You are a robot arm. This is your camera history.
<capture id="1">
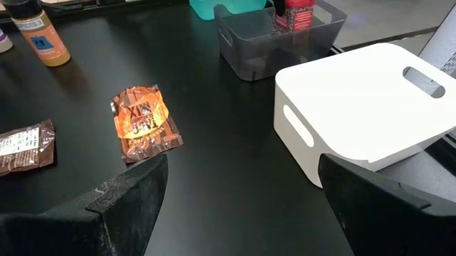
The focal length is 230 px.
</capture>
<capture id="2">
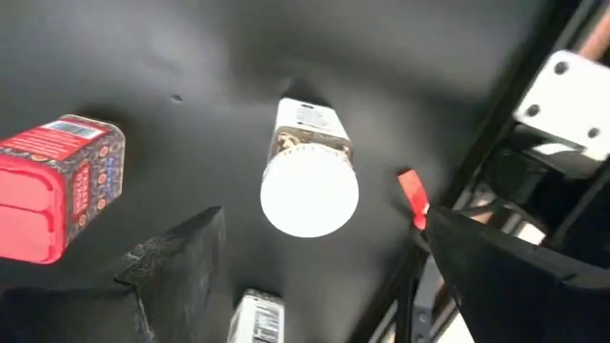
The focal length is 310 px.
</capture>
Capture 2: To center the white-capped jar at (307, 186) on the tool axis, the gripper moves 9 mm to the left and 0 mm up.
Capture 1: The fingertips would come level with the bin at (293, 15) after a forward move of 318 mm.
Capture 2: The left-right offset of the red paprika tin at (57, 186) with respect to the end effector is 145 mm to the left.
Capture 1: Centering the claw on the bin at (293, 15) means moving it 98 mm to the right and 94 mm up.
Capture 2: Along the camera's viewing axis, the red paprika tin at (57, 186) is 167 mm out.
